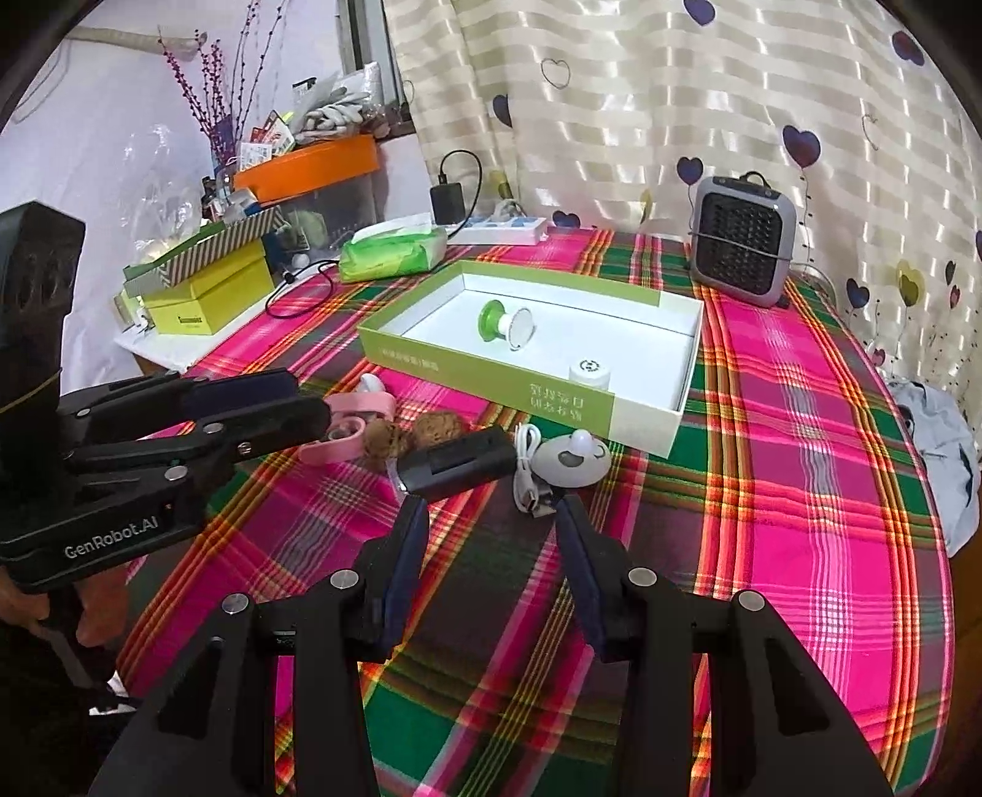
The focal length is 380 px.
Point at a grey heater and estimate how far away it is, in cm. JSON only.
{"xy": [743, 249], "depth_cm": 29.9}
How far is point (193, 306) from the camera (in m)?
0.40
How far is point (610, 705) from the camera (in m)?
0.11
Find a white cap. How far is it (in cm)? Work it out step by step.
Pixel: (590, 371)
Opposite edges: (570, 367), (609, 378)
Size in the image = sqrt((609 - 570)^2 + (378 - 367)^2) = 41 px
True size ≈ 2.6 cm
Depth = focal length * true size / size in the image = 380 * 2.6 / 41 = 24.1 cm
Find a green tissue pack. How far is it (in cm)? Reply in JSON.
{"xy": [393, 252], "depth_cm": 44.2}
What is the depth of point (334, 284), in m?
0.47
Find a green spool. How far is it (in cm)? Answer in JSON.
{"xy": [504, 322], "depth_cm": 28.2}
